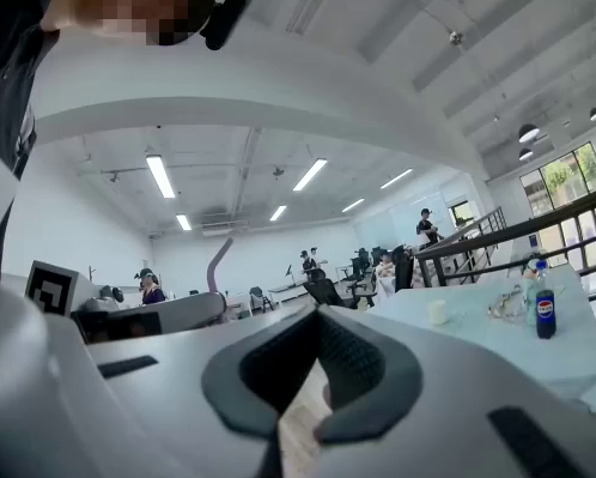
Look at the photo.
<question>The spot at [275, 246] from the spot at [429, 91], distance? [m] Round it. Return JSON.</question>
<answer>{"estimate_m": 6.3}</answer>
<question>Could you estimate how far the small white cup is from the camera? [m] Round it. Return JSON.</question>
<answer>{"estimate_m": 0.7}</answer>
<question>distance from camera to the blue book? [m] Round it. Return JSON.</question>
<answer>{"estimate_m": null}</answer>
